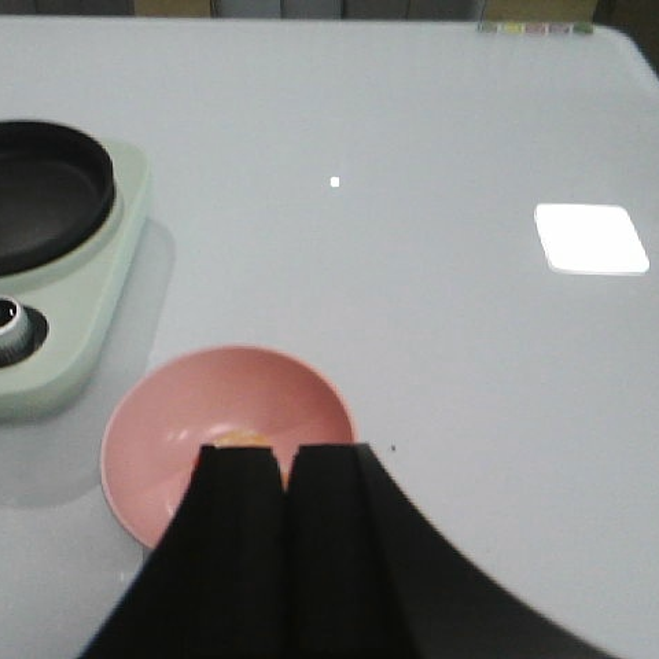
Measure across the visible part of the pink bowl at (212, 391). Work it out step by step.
Real span ≈ 13.1 cm
Opposite edges: (103, 484), (316, 373)
Span in pixels = √((316 − 103)² + (484 − 373)²) = 240 px
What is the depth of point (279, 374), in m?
0.400
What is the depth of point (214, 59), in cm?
76.9
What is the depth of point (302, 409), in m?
0.399
